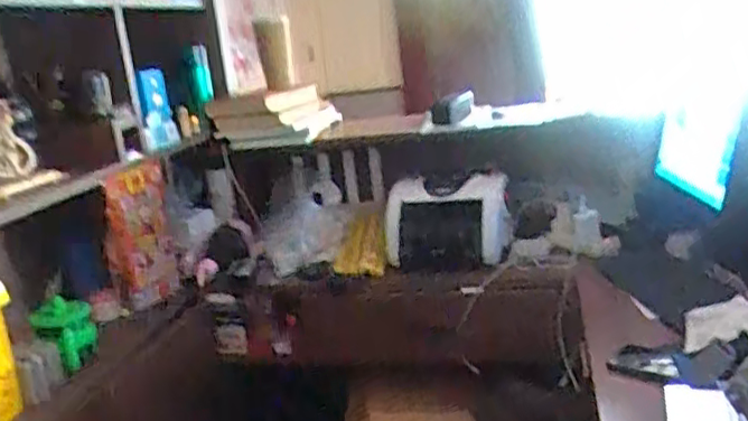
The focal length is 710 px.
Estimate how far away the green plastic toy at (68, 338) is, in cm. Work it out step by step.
Endpoints: (47, 299), (90, 355)
Physical span ≈ 11.9 cm
Span in pixels = √((90 - 47)² + (355 - 299)²) = 71 px
Depth = focal length × physical span / span in pixels = 710 × 11.9 / 71 = 119.0 cm
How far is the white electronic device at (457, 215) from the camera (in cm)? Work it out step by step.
Endpoints: (385, 221), (512, 221)
Physical span ≈ 28.5 cm
Span in pixels = 512 - 385 = 127 px
Depth = focal length × physical span / span in pixels = 710 × 28.5 / 127 = 159.3 cm
